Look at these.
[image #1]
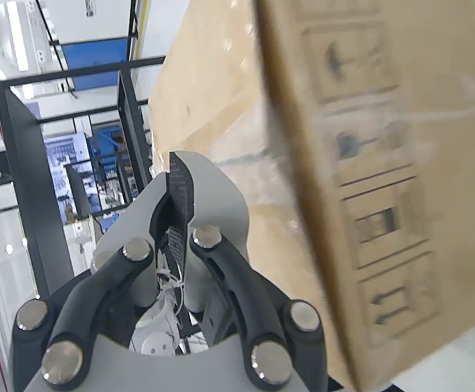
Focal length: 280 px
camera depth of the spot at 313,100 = 13.8 cm
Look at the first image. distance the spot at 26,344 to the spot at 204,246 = 4.7 cm
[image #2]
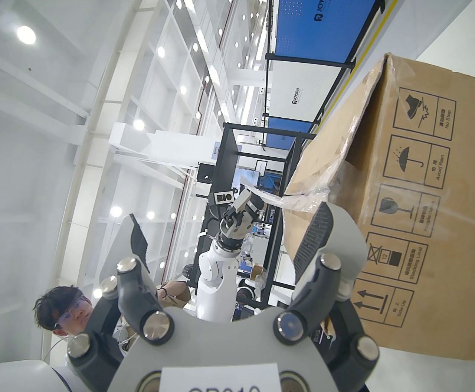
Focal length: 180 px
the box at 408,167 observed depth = 12.6 cm
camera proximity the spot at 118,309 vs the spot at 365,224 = The spot at 118,309
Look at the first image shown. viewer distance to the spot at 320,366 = 7.3 cm
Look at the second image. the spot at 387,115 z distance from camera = 12.7 cm
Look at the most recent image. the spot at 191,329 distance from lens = 6.3 cm
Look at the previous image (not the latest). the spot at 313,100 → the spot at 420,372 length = 33.7 cm
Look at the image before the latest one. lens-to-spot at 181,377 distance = 6.5 cm
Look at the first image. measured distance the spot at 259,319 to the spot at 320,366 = 1.8 cm
